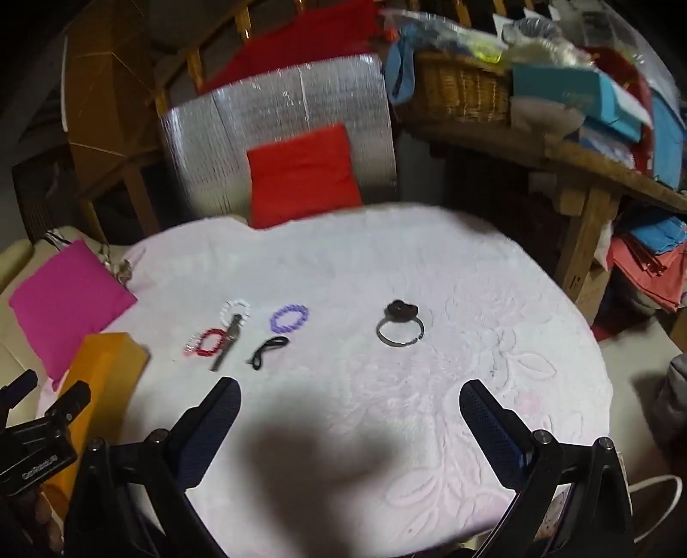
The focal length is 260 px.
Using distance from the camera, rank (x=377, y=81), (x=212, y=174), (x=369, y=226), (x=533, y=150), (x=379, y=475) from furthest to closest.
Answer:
(x=212, y=174)
(x=377, y=81)
(x=369, y=226)
(x=533, y=150)
(x=379, y=475)

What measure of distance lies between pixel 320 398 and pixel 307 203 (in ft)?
2.45

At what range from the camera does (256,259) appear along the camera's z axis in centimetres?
58.7

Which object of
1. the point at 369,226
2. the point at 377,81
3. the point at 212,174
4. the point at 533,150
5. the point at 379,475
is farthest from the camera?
the point at 212,174

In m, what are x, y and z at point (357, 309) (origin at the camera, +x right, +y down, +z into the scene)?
(0.015, 0.011, 0.392)

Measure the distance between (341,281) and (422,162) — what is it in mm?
874

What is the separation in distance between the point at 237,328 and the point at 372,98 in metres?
0.99

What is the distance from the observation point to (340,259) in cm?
51.3

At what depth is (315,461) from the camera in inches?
8.91

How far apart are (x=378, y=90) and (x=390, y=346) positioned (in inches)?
40.06

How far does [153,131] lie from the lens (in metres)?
0.78

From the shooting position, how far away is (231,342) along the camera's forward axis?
1.233ft

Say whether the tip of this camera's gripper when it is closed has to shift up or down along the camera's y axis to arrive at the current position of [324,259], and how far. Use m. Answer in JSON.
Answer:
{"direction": "up", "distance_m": 0.121}

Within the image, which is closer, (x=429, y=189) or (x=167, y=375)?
(x=167, y=375)

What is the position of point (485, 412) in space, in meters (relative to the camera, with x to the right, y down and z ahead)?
(0.050, 0.040, 0.080)

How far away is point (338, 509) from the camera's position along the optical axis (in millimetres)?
188

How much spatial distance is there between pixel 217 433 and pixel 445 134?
2.626ft

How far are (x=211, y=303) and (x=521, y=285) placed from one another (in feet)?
1.88

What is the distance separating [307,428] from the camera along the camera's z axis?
0.26 m

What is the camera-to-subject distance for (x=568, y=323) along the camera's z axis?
0.30 m

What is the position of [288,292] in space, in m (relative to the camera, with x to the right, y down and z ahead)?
(-0.102, -0.016, 0.449)

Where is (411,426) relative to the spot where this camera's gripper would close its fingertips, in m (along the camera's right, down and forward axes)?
(0.063, 0.090, 0.112)

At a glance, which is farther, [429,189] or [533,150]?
[429,189]

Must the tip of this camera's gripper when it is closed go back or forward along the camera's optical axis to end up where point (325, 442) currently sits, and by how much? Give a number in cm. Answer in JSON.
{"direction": "forward", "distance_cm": 11.3}

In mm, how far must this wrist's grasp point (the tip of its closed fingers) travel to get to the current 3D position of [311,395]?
178

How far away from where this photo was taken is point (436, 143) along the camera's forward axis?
94.1 cm
